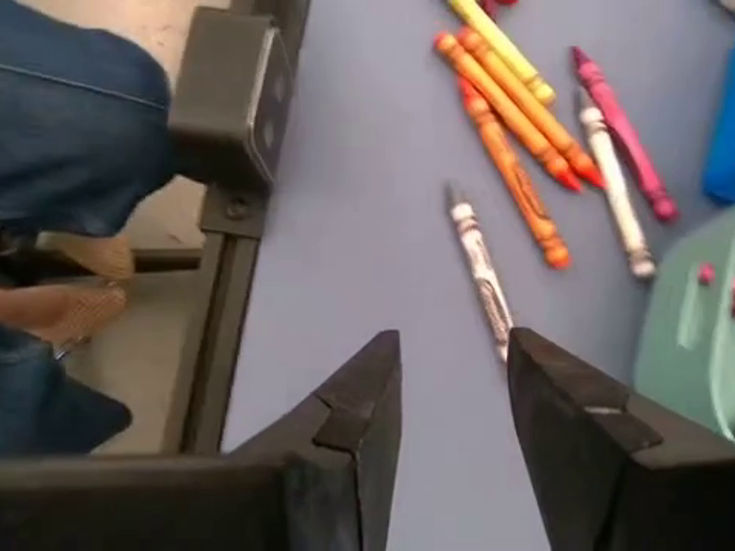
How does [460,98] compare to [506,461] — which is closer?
[506,461]

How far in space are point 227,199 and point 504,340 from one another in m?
0.122

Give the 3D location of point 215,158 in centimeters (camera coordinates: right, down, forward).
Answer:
(-4.9, -3.8, 16.6)

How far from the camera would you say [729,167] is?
0.638 ft

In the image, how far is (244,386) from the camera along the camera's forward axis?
0.639 ft

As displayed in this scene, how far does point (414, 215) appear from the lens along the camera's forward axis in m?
0.209

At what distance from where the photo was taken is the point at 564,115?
0.720 ft

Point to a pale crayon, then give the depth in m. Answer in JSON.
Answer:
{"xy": [481, 276], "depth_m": 0.199}

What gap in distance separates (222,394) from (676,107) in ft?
0.784

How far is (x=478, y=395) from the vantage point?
19.9 centimetres

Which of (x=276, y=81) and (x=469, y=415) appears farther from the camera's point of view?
(x=469, y=415)

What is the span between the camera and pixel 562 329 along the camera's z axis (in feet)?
0.673

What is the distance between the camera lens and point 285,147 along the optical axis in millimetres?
210

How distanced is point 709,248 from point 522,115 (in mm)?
91

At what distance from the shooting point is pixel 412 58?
0.721ft

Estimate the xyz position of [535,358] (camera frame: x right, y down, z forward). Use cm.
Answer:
(3.0, 1.5, 8.6)

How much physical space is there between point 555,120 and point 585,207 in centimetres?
4.2

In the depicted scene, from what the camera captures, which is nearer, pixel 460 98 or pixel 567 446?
pixel 567 446
